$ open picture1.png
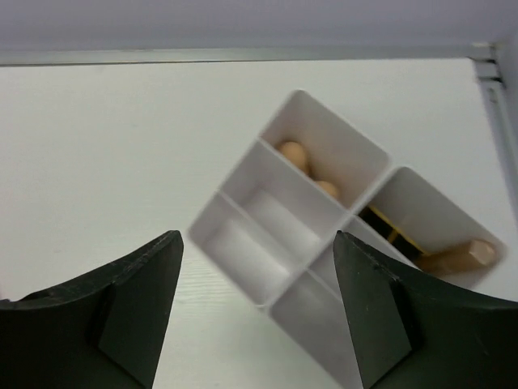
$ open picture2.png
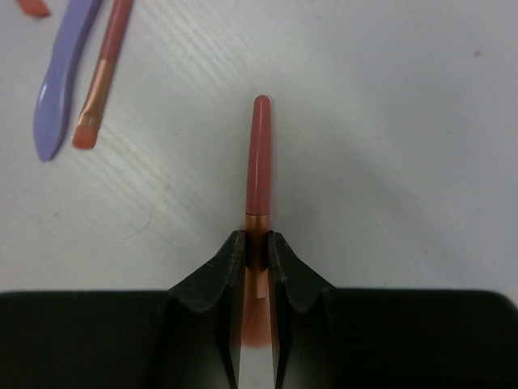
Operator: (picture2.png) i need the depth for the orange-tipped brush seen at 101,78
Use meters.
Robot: 0.129
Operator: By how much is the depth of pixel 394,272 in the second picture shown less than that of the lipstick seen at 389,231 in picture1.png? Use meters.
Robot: 0.143
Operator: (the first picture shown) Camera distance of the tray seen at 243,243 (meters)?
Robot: 0.342
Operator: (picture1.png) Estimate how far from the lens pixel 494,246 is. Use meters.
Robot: 0.216
